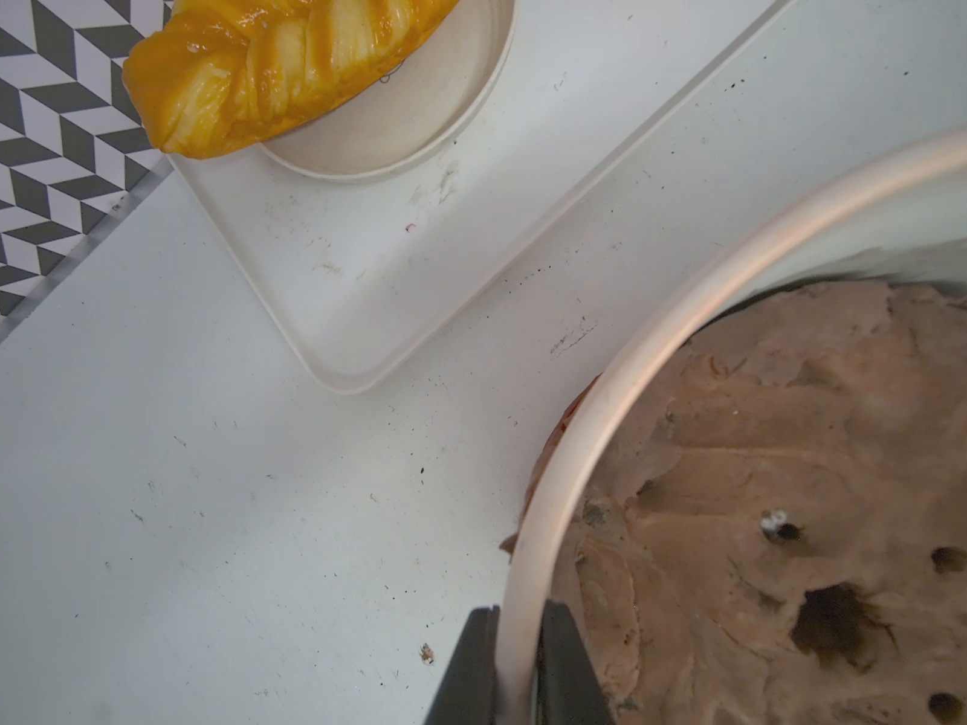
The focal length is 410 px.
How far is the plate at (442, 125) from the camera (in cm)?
22.8
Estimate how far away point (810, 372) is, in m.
0.111
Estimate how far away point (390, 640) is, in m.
0.224
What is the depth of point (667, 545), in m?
0.113
